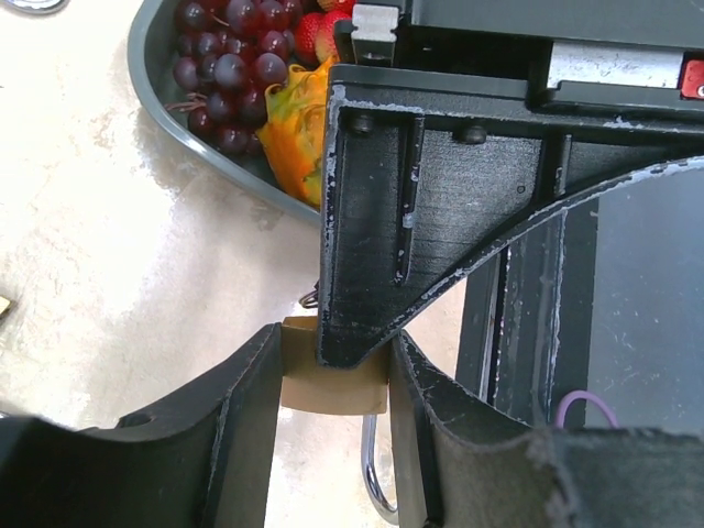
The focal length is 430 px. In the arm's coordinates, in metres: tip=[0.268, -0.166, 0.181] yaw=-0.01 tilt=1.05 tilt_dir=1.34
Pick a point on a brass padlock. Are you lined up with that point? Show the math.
Brass padlock: pixel (319, 389)
Where the gripper would land if lowered straight down: (259, 338)
Gap right in the picture ~ -0.003 m
Gap up in the picture ~ -0.018 m
Picture right, in the arm's axes = (cos(yaw), sin(yaw)) = (cos(-0.01), sin(-0.01)) = (1.000, -0.010)
Picture up, in the arm's axes = (-sin(yaw), cos(yaw)) = (0.010, 1.000)
Move = gap right * picture right + gap up * picture up = -0.003 * (1.000, -0.010) + (-0.018) * (0.010, 1.000) = (-0.003, -0.018) m
Target = tip + move = (0.268, -0.166) + (-0.003, -0.018) = (0.265, -0.184) m
Distance to move = sqrt((-0.003)**2 + (-0.018)**2) = 0.018 m
Lined up (within 0.02 m)? 0.018 < 0.02, so yes
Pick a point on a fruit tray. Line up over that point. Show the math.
Fruit tray: pixel (152, 55)
Where the gripper would land if lowered straight down: (259, 338)
Gap right in the picture ~ -0.078 m
Gap up in the picture ~ 0.163 m
Picture right, in the arm's axes = (cos(yaw), sin(yaw)) = (cos(-0.01), sin(-0.01)) = (1.000, -0.010)
Picture up, in the arm's axes = (-sin(yaw), cos(yaw)) = (0.010, 1.000)
Move = gap right * picture right + gap up * picture up = -0.078 * (1.000, -0.010) + 0.163 * (0.010, 1.000) = (-0.076, 0.164) m
Target = tip + move = (0.268, -0.166) + (-0.076, 0.164) = (0.192, -0.002) m
Distance to move = sqrt((-0.076)**2 + 0.164**2) = 0.181 m
Lined up already (within 0.02 m)? 0.181 >= 0.02, so no
